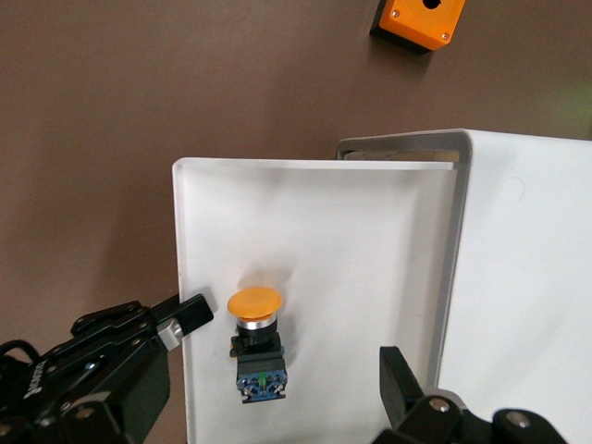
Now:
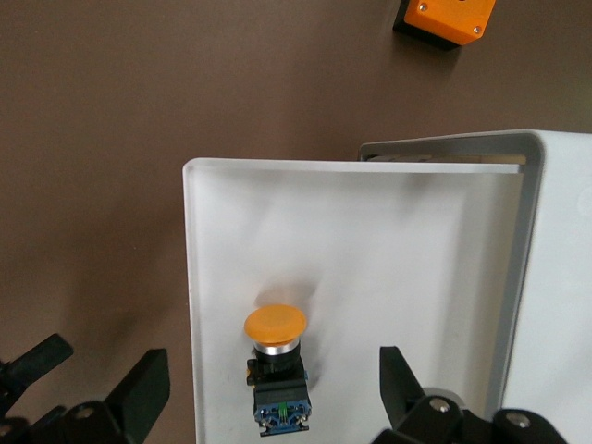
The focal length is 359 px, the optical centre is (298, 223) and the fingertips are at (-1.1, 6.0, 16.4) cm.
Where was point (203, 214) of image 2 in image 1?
[190, 206]
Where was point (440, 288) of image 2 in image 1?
[395, 276]
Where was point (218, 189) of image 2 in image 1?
[204, 184]
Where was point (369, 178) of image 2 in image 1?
[336, 175]
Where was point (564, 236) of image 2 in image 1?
[488, 227]
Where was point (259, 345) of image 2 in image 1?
[241, 321]
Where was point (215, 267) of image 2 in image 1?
[202, 252]
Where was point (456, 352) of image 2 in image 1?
[409, 337]
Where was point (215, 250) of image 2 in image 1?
[201, 238]
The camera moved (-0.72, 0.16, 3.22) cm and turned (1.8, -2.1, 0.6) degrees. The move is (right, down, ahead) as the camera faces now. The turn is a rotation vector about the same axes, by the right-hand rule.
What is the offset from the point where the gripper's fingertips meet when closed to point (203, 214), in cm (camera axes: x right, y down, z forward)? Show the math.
In image 1: (190, 206)
Lens distortion: small
Without the rotation = (190, 206) rotated by (-1.8, 2.1, -0.6) degrees = (204, 218)
Shift in y = 218 - 214 = 4 px, too small to triangulate
Depth ≈ 22.2 cm
Right of the camera = (x - centre x) * depth / focal length = (203 - 298) * 22.2 / 359 = -5.9 cm
Down from the camera = (y - centre y) * depth / focal length = (214 - 223) * 22.2 / 359 = -0.6 cm
Offset = (right, down, depth) - fingertips = (-5.9, -0.6, 22.2) - (-1.1, 6.0, 16.4) = (-4.8, -6.6, 5.8) cm
Is that point where the fingertips would close? no
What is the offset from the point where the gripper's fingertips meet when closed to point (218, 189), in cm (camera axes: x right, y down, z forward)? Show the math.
In image 1: (204, 184)
Lens distortion: small
Without the rotation = (204, 184) rotated by (-1.8, 2.1, -0.6) degrees = (218, 197)
Shift in y = 197 - 189 = 8 px, too small to triangulate
Depth ≈ 21.9 cm
Right of the camera = (x - centre x) * depth / focal length = (218 - 298) * 21.9 / 359 = -4.9 cm
Down from the camera = (y - centre y) * depth / focal length = (189 - 223) * 21.9 / 359 = -2.1 cm
Offset = (right, down, depth) - fingertips = (-4.9, -2.1, 21.9) - (-1.1, 6.0, 16.4) = (-3.8, -8.1, 5.5) cm
Is that point where the fingertips would close? no
